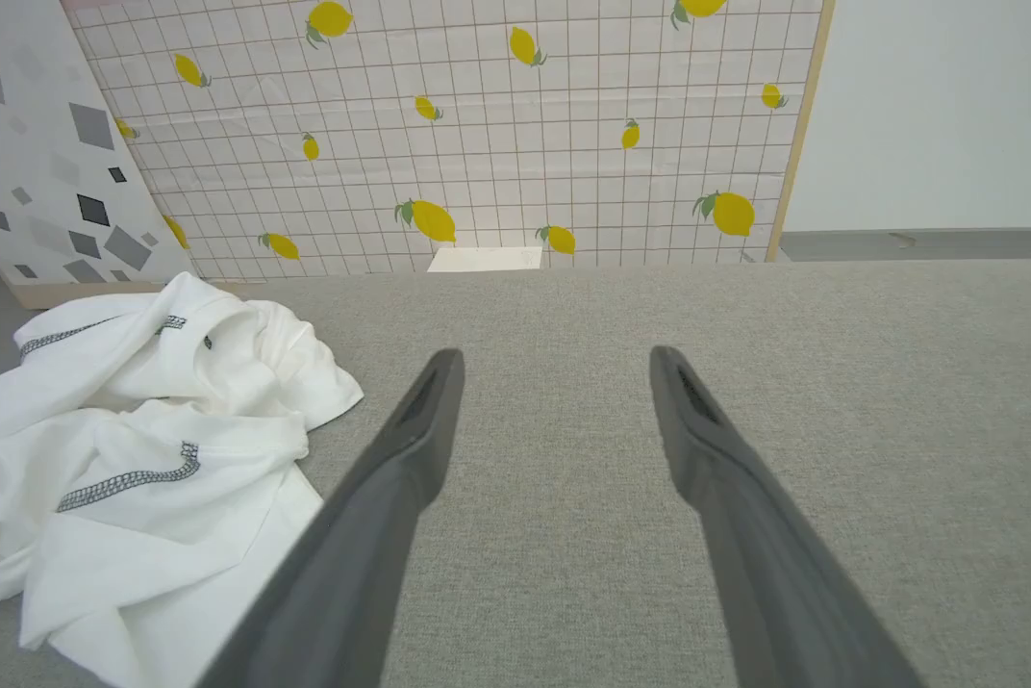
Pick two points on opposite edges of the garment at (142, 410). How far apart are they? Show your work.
Actual size ≈ 18.9 cm
Edges: (42, 642), (199, 280)
Apparent size = √((199 - 42)² + (642 - 280)²) = 395 px
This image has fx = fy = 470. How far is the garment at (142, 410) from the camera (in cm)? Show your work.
Distance from the camera = focal length × actual size / apparent size = 470 × 18.9 / 395 = 22.5 cm
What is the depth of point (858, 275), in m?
0.413
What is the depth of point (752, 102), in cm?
79.0
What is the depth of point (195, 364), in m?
0.255
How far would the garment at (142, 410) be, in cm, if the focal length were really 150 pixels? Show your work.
Distance from the camera = focal length × actual size / apparent size = 150 × 18.9 / 395 = 7.2 cm
